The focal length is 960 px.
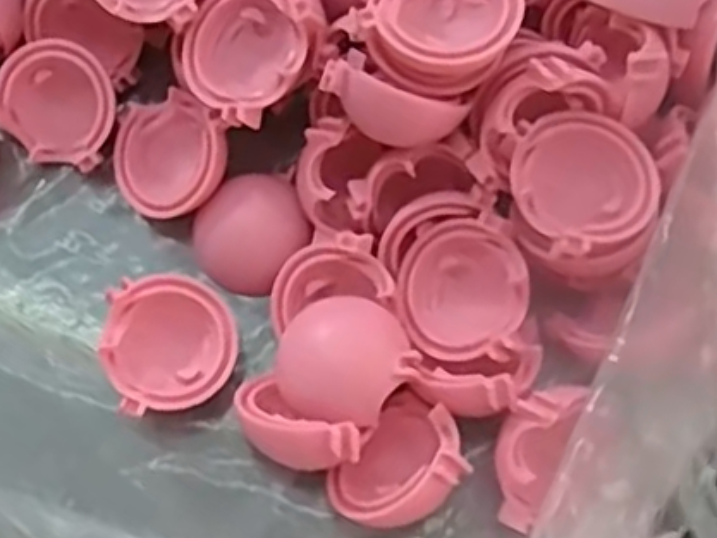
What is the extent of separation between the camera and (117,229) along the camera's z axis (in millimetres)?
230

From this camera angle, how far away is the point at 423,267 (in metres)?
0.215

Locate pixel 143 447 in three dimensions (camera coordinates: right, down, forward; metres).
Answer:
(-0.047, 0.039, 0.211)

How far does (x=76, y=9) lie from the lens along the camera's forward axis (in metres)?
0.233

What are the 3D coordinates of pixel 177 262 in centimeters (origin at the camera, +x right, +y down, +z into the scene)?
(-4.3, -0.2, 22.8)

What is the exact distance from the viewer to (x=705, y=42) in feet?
0.732

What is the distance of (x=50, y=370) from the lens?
8.44 inches

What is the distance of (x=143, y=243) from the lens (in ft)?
0.753

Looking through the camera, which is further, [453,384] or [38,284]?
[38,284]

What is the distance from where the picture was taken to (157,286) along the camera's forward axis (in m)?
0.211

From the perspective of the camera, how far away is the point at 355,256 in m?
0.210

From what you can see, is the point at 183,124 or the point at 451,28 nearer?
the point at 451,28

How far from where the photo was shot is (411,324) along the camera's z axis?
21.2cm

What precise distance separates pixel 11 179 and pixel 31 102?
0.79 inches

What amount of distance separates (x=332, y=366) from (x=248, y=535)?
42mm

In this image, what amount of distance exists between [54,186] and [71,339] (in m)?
0.039

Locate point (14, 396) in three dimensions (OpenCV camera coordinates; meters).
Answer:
(-0.078, 0.029, 0.217)

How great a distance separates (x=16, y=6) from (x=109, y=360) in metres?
0.092

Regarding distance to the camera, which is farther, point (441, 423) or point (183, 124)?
point (183, 124)

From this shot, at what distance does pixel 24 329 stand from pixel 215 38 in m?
0.080

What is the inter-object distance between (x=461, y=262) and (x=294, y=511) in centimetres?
6.5
